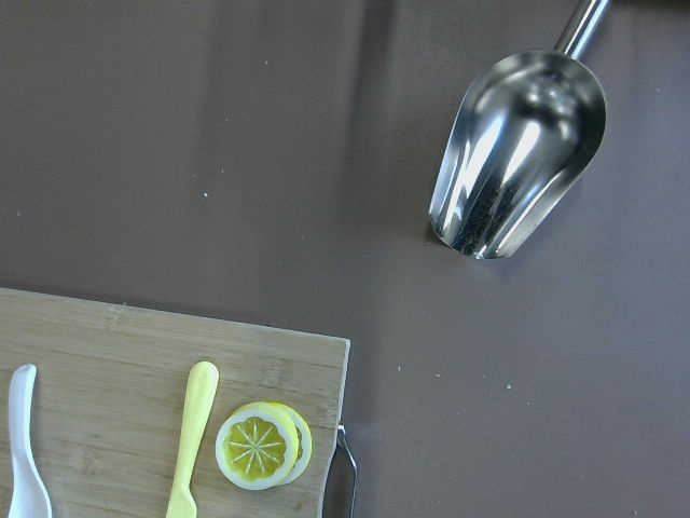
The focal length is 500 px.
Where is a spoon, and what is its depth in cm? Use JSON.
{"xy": [530, 121], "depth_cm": 35.6}
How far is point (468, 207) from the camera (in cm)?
36.3
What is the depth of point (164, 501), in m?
0.375
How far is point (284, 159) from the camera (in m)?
0.401
